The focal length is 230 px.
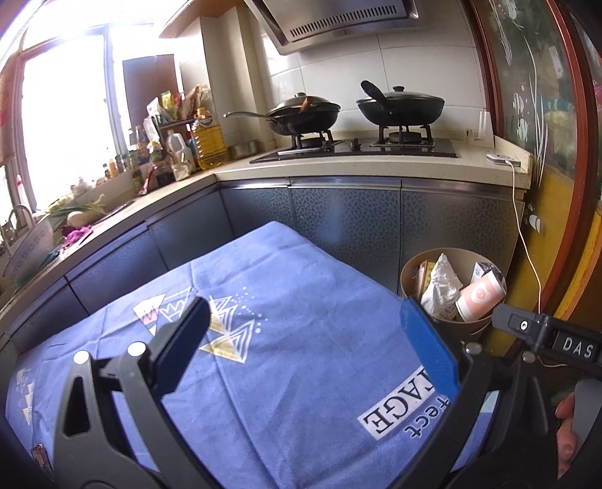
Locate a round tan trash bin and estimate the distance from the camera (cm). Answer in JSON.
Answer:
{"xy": [408, 271], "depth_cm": 42.0}

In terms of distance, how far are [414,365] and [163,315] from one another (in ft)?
1.295

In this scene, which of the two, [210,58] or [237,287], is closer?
[237,287]

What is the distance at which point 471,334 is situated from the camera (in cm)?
28.0

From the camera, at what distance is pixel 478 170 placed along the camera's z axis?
42.9 cm

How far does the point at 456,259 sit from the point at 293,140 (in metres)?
0.837

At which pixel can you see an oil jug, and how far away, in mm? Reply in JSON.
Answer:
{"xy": [209, 138], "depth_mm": 1064}

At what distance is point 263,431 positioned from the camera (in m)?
0.179

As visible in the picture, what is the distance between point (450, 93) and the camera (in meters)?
0.735

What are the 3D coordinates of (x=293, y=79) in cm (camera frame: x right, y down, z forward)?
(-6.5, -88.3, 107.0)

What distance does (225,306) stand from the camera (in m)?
0.345

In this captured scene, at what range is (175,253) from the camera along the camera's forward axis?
822mm

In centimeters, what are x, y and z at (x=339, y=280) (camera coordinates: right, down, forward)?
(5.3, 6.4, 35.2)

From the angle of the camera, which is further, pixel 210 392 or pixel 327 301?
pixel 327 301

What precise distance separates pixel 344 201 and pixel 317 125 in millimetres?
370

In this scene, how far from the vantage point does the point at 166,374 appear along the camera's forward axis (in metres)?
0.064

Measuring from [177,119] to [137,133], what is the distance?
27.9 centimetres

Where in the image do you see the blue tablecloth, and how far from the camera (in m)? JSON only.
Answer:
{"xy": [285, 301], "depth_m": 0.333}

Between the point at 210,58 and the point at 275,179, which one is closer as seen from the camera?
the point at 275,179

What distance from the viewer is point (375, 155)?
62.9cm
